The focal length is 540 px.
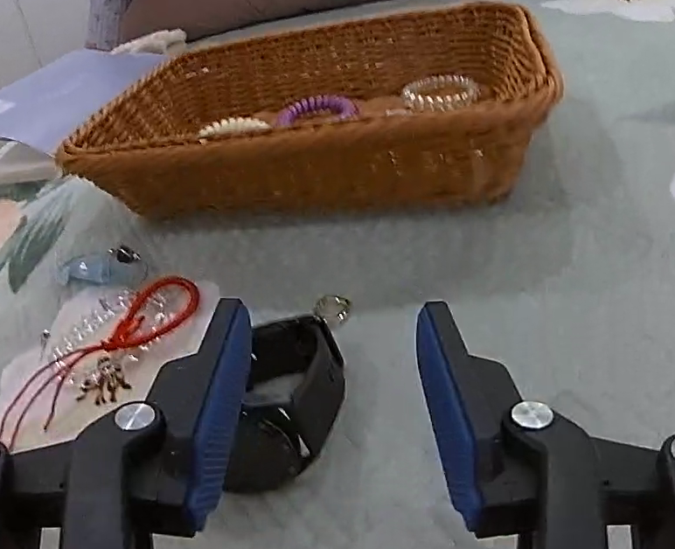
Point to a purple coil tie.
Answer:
(316, 108)

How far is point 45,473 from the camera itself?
0.241ft

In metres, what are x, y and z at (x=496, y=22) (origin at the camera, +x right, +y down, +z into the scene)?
(0.111, -0.169, 0.327)

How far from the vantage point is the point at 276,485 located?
0.17 m

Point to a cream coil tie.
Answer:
(232, 127)

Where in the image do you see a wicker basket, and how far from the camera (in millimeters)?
(321,169), 253 millimeters

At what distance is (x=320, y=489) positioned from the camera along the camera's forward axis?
16.9cm

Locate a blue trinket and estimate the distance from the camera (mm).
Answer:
(93, 266), 283 mm

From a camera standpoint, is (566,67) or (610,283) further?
(566,67)

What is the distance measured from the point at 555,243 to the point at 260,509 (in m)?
0.17

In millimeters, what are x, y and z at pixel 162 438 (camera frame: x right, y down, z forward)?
(-27, 27, 80)

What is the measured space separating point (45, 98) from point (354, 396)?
50.3cm

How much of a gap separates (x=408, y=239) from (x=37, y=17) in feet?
5.00

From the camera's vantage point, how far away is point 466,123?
209 mm

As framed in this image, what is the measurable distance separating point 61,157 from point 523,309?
26.0 cm

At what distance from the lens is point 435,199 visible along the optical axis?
260 mm

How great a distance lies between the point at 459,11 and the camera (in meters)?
0.34

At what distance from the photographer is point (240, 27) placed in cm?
73.3

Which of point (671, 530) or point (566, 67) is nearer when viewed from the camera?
point (671, 530)

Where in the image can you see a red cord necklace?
(137, 326)

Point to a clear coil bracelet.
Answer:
(445, 93)

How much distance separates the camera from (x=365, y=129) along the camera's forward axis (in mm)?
220
